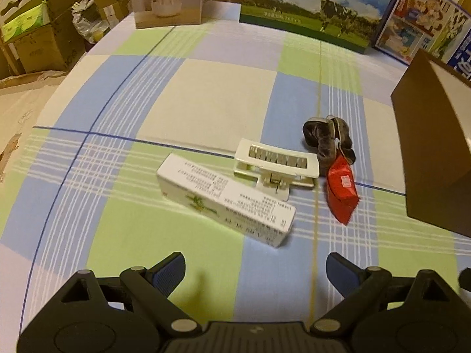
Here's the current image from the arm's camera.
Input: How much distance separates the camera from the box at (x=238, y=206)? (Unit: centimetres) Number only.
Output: 20.0
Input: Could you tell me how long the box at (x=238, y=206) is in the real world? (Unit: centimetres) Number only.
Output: 12.6
